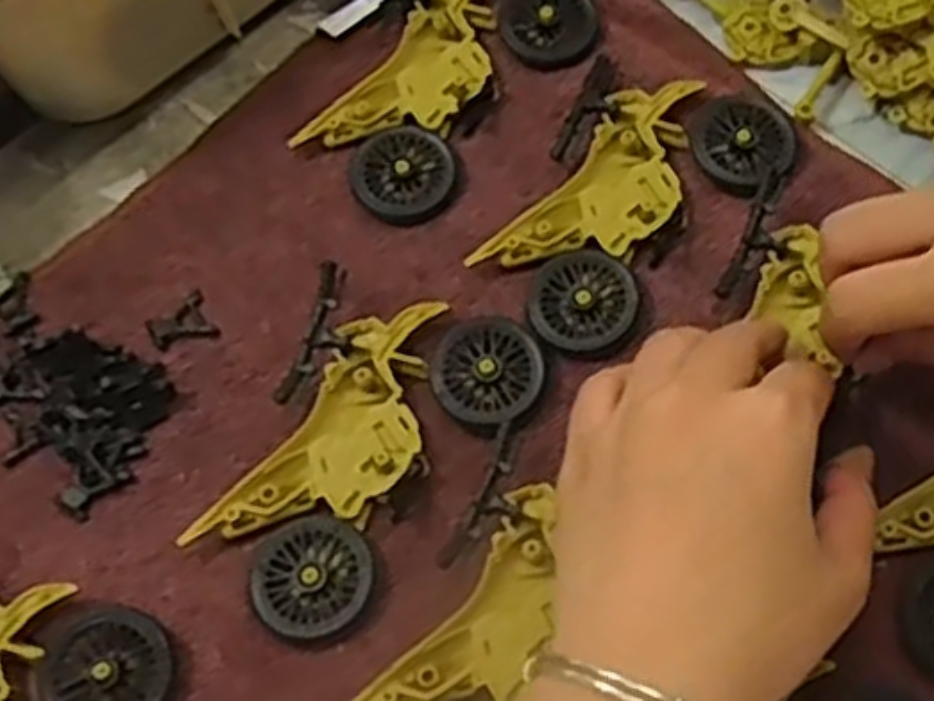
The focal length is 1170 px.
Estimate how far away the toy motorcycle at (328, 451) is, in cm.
36.6
